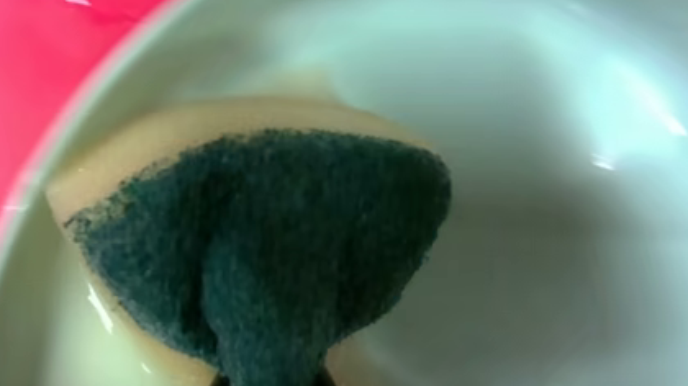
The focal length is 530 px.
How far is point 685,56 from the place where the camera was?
0.122 m

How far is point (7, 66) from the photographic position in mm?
82

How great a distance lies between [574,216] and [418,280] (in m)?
0.038

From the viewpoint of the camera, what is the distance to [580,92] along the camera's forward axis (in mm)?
117

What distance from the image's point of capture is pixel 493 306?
0.117 metres

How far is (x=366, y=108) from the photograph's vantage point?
10.2 centimetres

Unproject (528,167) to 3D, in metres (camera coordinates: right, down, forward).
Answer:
(0.038, -0.005, 0.116)

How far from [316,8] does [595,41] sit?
59mm

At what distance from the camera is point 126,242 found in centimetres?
7.2

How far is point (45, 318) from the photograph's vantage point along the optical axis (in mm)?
88

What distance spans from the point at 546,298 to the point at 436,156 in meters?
0.042

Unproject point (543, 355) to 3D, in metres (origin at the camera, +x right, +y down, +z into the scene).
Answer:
(0.043, 0.036, 0.122)

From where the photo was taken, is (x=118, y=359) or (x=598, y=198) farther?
(x=598, y=198)

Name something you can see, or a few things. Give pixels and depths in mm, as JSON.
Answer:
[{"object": "green-and-yellow sponge", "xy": [259, 255], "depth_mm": 76}]

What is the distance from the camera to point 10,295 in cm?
8.5

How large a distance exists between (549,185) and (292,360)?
7.0cm

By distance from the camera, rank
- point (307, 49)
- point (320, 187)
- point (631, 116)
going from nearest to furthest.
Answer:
point (320, 187)
point (307, 49)
point (631, 116)

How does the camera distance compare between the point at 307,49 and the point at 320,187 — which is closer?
the point at 320,187
